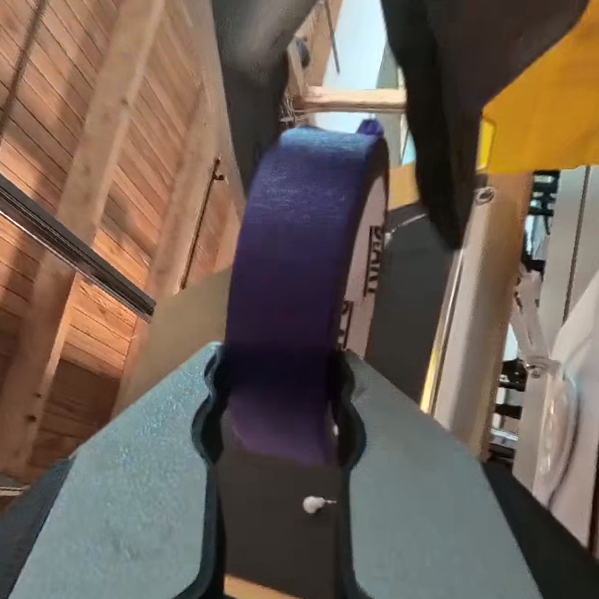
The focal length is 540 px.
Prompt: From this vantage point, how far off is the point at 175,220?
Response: 504.5 centimeters

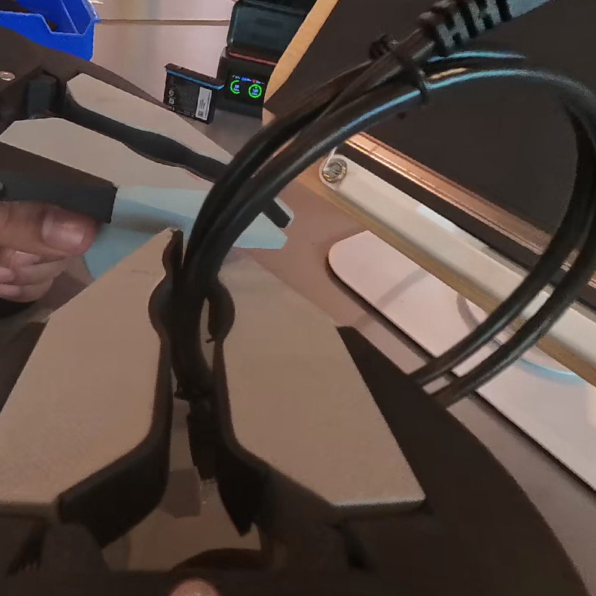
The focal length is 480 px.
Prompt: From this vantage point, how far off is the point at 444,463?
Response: 7.7 centimeters

